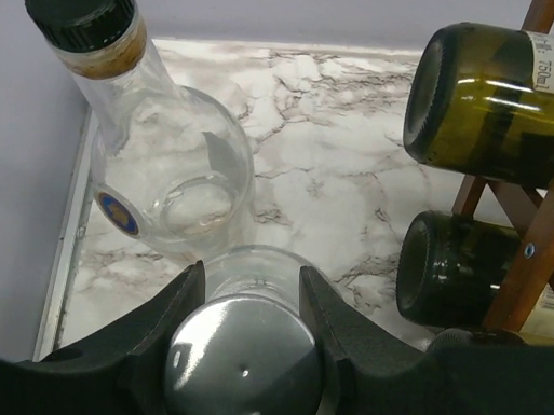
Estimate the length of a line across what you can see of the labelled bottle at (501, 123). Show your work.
Physical span: about 7.1 cm
Endpoints: (491, 177), (520, 30)
Apparent span = sqrt((520 - 491)^2 + (177 - 30)^2) = 150 px
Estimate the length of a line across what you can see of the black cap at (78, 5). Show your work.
Physical span: about 2.8 cm
Endpoints: (26, 5), (134, 5)
Apparent span = 134 - 26 = 108 px
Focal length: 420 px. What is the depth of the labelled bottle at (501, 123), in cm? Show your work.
Distance from the camera = focal length * physical span / apparent span = 420 * 7.1 / 150 = 19.9 cm
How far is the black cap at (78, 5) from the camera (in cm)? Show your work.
Distance from the camera = focal length * physical span / apparent span = 420 * 2.8 / 108 = 10.9 cm
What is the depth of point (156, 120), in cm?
17.0
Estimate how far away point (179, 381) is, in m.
0.089
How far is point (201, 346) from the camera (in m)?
0.090
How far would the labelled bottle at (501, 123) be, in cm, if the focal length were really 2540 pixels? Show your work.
Distance from the camera = focal length * physical span / apparent span = 2540 * 7.1 / 150 = 120.2 cm
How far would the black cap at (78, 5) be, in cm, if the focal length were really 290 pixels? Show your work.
Distance from the camera = focal length * physical span / apparent span = 290 * 2.8 / 108 = 7.5 cm
